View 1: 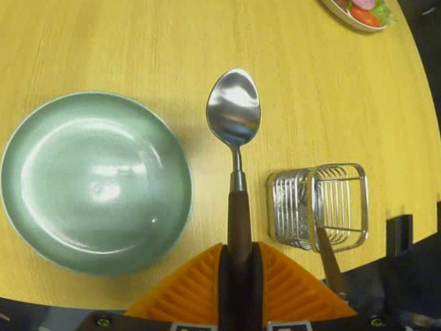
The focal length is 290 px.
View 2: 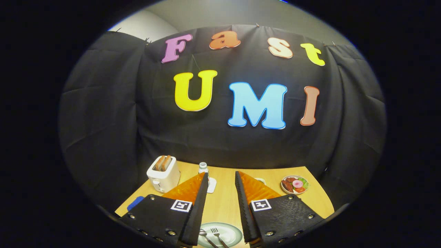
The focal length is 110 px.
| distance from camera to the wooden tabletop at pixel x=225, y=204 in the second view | 41.8 cm |
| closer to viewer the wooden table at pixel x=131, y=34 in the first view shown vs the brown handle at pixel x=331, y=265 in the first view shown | The brown handle |
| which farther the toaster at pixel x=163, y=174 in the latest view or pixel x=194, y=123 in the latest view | Pixel x=194, y=123 in the latest view |
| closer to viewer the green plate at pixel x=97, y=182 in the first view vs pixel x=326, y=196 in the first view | The green plate at pixel x=97, y=182 in the first view |
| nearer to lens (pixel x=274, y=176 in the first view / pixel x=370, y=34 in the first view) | Pixel x=274, y=176 in the first view |
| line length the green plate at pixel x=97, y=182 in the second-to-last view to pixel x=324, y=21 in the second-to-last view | 48.6 cm |
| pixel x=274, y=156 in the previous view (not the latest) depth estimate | 36.8 cm |
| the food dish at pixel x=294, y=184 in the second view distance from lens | 49.7 cm |
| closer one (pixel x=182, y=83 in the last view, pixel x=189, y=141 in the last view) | Pixel x=182, y=83 in the last view |
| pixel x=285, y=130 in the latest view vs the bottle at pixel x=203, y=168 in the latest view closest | The bottle at pixel x=203, y=168 in the latest view |
